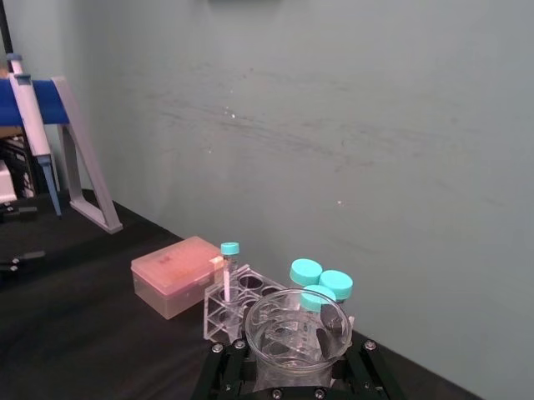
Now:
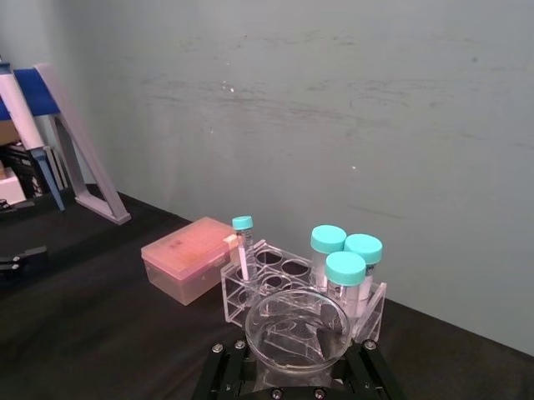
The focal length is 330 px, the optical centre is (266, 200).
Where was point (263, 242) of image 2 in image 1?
[246, 266]
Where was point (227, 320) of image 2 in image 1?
[205, 337]
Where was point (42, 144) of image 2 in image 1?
[48, 151]
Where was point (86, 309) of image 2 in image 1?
[71, 314]
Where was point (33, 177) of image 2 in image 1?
[26, 173]
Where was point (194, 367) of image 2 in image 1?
[170, 380]
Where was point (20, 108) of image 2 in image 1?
[34, 118]
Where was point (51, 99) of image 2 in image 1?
[63, 110]
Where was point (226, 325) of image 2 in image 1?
[203, 342]
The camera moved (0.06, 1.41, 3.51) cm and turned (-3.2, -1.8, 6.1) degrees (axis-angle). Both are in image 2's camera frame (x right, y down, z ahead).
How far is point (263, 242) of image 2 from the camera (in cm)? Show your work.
Match in image 1: (246, 266)
Lens distortion: small
With the camera's turn undone = (246, 266) rotated by (3.2, 1.8, -6.1) degrees = (263, 248)
Disparity in y = 248 − 242 = 6 px, too small to triangulate
Estimated depth ≈ 40.9 cm
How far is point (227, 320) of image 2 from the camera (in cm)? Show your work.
Match in image 1: (205, 337)
Lens distortion: small
With the camera's turn undone = (205, 337) rotated by (3.2, 1.8, -6.1) degrees = (230, 320)
Disparity in x = 230 − 227 = 3 px, too small to triangulate
Estimated depth ≈ 38.9 cm
